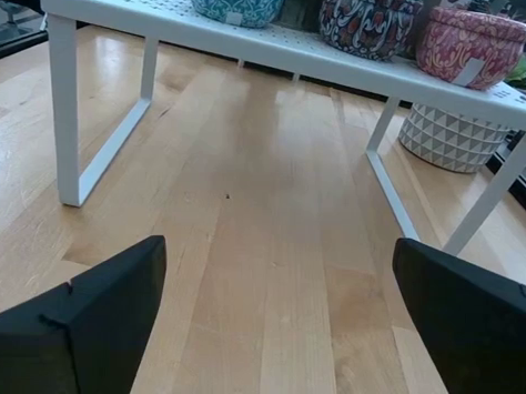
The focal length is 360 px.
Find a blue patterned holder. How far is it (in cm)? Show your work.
Pixel: (235, 12)
Edge pixels: (195, 11), (279, 11)
Size in the image = 279 - 195 = 84 px
True size ≈ 5.1 cm
Distance from the camera = focal length * true size / size in the image = 360 * 5.1 / 84 = 21.9 cm
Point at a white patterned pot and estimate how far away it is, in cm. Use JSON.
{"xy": [455, 140], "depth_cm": 48.0}
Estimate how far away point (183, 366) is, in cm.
20.4
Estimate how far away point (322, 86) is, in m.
0.67
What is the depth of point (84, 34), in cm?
60.8
